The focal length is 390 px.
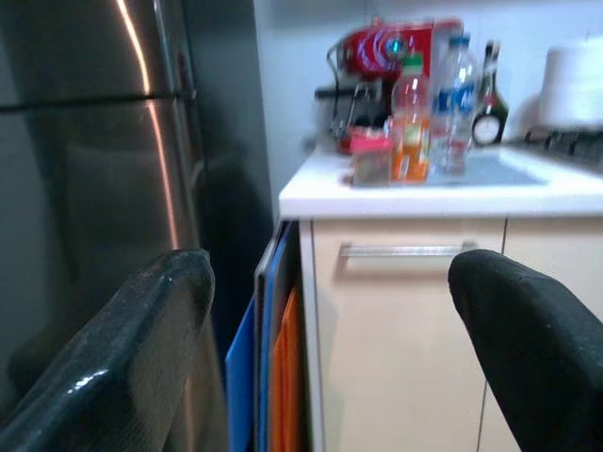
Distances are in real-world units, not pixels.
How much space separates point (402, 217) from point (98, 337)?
0.543 metres

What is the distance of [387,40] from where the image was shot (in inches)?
31.71

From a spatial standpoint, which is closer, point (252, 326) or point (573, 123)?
point (252, 326)

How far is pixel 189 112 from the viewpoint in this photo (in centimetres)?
57.6

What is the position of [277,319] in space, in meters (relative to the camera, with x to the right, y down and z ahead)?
(-0.042, 0.141, 0.596)

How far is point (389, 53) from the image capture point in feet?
2.659

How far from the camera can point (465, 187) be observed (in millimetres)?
563

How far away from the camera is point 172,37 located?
1.742 ft

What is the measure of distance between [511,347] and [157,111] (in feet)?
1.810

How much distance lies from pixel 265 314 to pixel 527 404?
1.621ft

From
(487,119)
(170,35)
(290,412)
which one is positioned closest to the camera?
(170,35)

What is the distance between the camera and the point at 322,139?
111.0 cm

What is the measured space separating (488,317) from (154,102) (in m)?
0.545

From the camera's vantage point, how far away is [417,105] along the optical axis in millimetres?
556

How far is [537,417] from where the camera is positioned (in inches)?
2.68

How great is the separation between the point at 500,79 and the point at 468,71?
500 mm

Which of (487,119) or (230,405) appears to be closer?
(230,405)

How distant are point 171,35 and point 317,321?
49.0cm

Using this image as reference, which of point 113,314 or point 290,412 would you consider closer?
point 113,314

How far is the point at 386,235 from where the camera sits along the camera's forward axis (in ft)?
1.932

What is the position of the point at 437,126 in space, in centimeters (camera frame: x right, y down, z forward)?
(21.4, -16.3, 62.0)

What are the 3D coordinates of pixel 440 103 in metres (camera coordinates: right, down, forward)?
(0.213, -0.196, 0.604)

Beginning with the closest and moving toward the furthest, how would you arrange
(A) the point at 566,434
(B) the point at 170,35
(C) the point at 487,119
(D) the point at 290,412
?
(A) the point at 566,434
(B) the point at 170,35
(D) the point at 290,412
(C) the point at 487,119
